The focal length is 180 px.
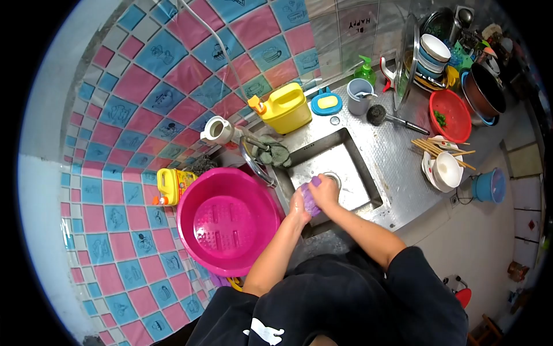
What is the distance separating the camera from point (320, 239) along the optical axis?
23.61 inches

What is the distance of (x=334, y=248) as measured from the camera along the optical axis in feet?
1.911

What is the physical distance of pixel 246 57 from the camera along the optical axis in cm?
36.7

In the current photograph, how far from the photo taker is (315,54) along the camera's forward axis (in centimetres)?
44.2

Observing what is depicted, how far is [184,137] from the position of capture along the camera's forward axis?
544mm

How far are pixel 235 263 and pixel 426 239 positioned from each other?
1.747 metres

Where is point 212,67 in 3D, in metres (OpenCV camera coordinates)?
(-0.188, -0.260, 0.345)

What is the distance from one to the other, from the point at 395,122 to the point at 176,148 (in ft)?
2.785

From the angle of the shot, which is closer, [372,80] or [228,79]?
[228,79]

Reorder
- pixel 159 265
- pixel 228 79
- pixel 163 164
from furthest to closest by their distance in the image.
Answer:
pixel 163 164 → pixel 159 265 → pixel 228 79

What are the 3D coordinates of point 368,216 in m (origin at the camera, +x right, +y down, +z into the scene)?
(0.278, 0.148, 0.568)

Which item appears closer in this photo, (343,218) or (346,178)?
(343,218)

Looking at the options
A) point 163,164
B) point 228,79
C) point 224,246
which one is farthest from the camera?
point 224,246

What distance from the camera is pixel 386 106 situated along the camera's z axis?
22.86 inches

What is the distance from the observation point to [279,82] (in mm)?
520

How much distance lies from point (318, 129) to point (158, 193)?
74.1 cm

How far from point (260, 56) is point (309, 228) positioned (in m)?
0.675

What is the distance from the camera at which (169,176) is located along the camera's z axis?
594mm

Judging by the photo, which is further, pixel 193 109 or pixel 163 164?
pixel 163 164

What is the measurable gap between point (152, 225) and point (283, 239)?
0.524 metres

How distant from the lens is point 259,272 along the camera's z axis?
363mm

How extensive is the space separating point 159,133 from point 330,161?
0.704 m

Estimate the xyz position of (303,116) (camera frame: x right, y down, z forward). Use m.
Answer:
(0.051, -0.205, 0.612)
